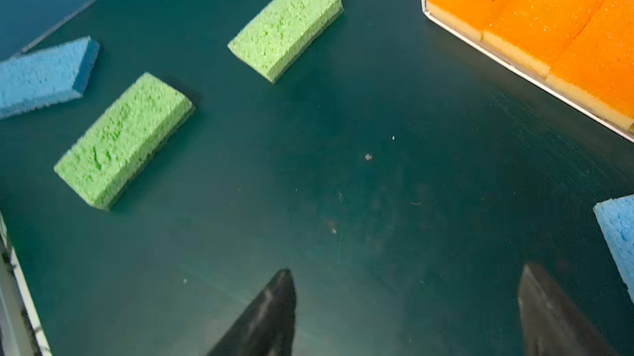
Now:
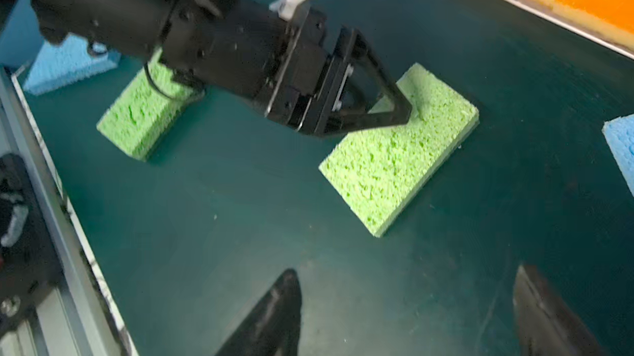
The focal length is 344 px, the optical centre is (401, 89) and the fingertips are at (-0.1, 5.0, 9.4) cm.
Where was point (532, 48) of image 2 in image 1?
[524, 115]
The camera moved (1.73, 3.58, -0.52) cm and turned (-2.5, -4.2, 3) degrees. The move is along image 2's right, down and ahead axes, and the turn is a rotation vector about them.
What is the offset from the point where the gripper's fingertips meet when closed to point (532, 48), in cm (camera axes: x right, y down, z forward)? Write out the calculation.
Match in image 1: (524, 115)
Lens distortion: small, but non-square pixels can throw off triangulation
Depth ≈ 30.1 cm
Right of the camera ≈ 11.4 cm
Down from the camera ≈ -3.4 cm
From the fingertips = (right, down, depth) - fingertips = (11.4, -3.4, 30.1) - (-0.1, 5.0, 9.4) = (11.5, -8.4, 20.7) cm
Would closing now pinch that exact spot? no
